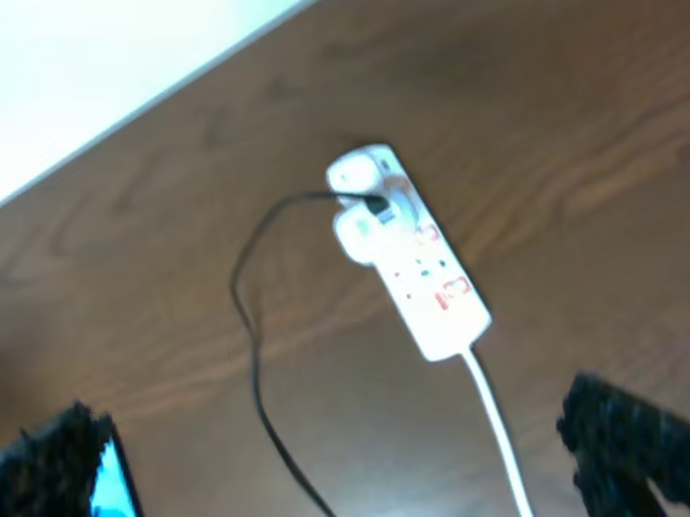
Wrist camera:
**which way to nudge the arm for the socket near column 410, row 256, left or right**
The answer is right.

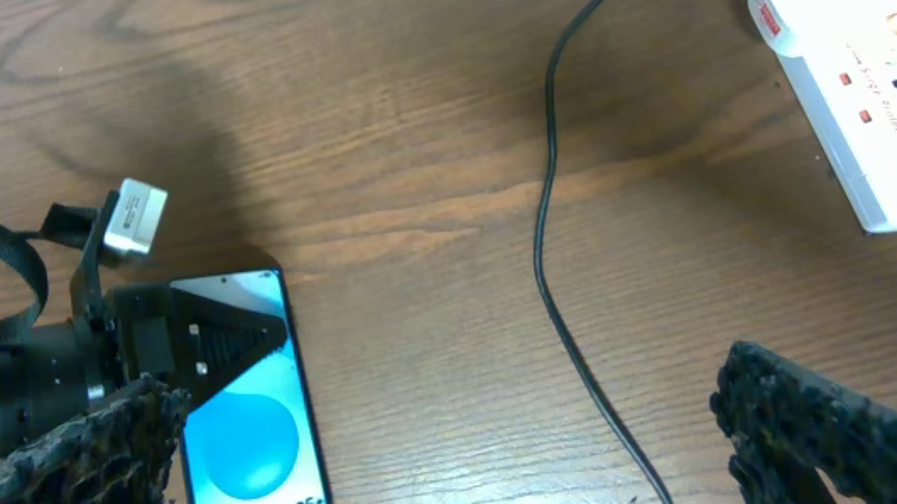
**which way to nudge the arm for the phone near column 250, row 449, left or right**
The answer is left.

